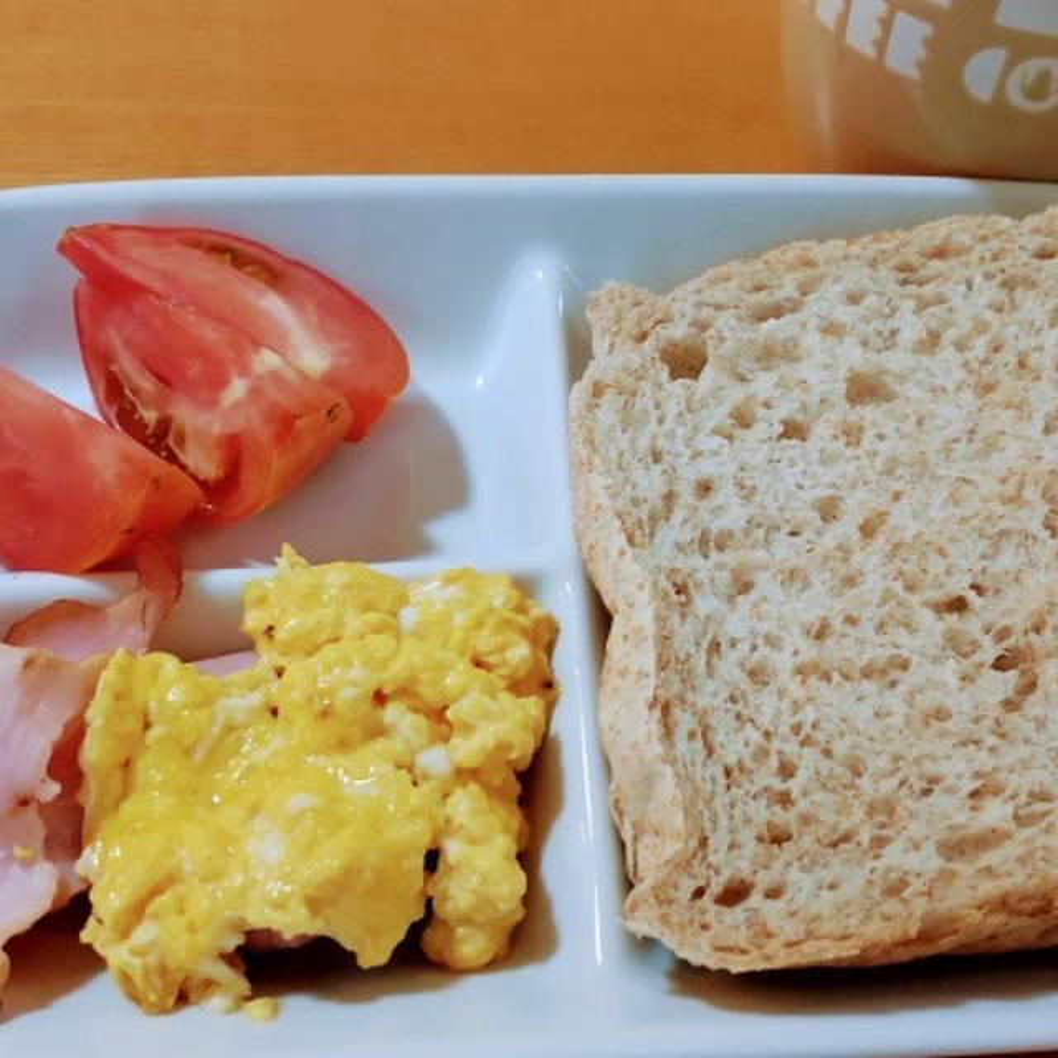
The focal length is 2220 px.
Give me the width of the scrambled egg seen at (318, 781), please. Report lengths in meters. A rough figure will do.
0.08 meters
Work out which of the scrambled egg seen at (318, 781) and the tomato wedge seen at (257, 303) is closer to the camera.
the scrambled egg
